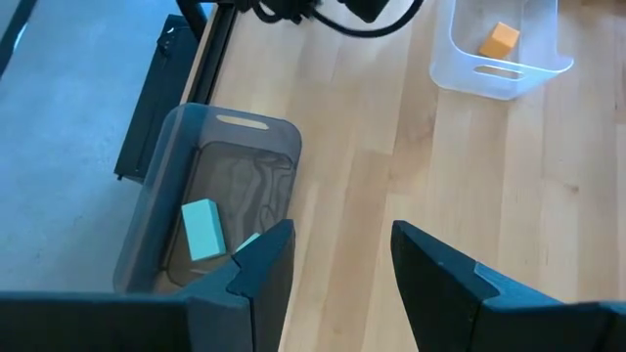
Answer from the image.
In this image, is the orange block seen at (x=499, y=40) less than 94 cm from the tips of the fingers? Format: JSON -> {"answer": true}
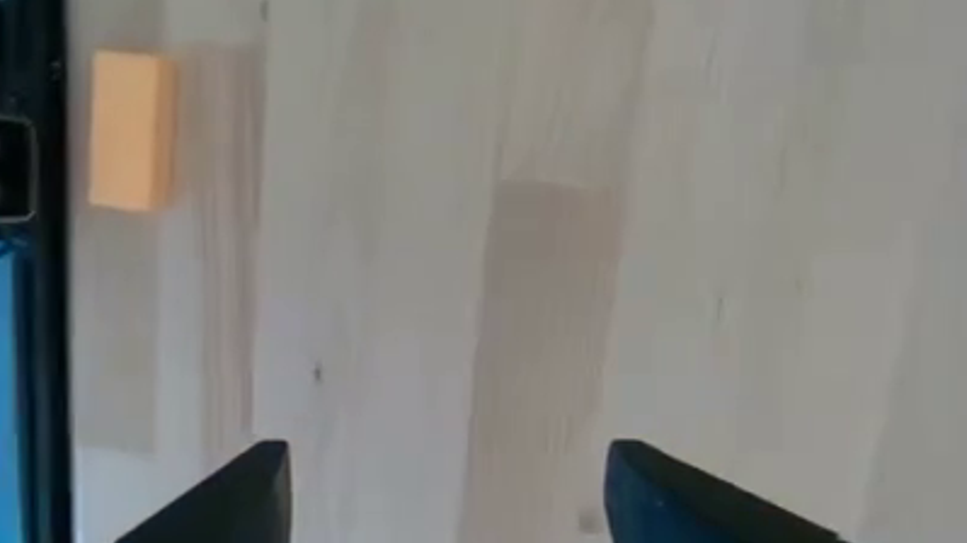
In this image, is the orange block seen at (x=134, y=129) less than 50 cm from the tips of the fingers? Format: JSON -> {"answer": true}
